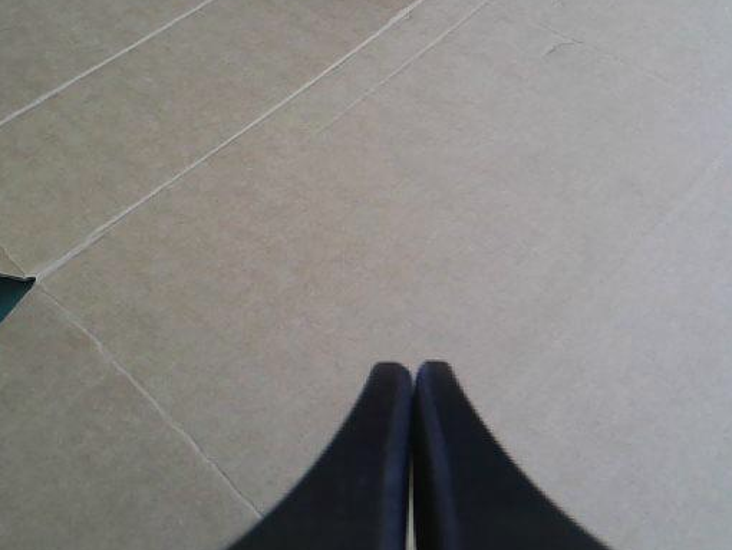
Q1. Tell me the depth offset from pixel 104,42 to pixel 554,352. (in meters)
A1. approximately -0.111 m

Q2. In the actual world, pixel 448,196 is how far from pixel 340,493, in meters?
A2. approximately 0.248 m

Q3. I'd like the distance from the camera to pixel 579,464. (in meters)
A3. approximately 0.250 m

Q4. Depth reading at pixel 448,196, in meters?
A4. approximately 0.318 m

